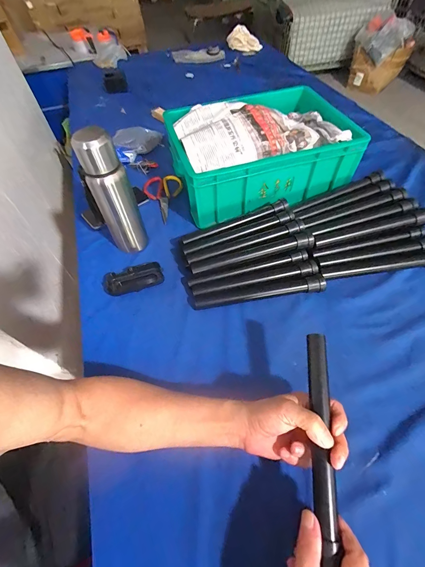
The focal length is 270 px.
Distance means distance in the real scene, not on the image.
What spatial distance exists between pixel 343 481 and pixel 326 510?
82 millimetres

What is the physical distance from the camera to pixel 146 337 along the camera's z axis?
0.49m

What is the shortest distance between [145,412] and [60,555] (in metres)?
0.32

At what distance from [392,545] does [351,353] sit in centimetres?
23.5

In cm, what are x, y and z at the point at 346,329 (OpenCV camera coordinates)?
(23.9, 8.1, 47.5)

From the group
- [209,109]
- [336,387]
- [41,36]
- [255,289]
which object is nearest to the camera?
[336,387]

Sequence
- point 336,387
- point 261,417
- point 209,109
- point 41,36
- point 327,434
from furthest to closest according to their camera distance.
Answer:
point 41,36
point 209,109
point 336,387
point 261,417
point 327,434

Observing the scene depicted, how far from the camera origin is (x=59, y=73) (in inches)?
49.79

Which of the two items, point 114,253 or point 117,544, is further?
point 114,253

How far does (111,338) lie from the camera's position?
0.48m

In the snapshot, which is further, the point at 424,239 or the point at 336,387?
the point at 424,239

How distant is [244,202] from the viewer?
606 millimetres

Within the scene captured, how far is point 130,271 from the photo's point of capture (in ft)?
1.78

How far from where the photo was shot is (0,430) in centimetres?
23.7

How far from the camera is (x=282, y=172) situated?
56.7cm

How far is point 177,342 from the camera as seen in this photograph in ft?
1.57

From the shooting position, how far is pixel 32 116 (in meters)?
1.09

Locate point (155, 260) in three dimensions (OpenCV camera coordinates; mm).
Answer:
(-118, -48, 560)

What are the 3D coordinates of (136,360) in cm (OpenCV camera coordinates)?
(-13.1, 13.2, 46.0)

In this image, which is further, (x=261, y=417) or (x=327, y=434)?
(x=261, y=417)

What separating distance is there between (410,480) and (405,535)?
60 millimetres

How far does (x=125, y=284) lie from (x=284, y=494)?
0.43 m
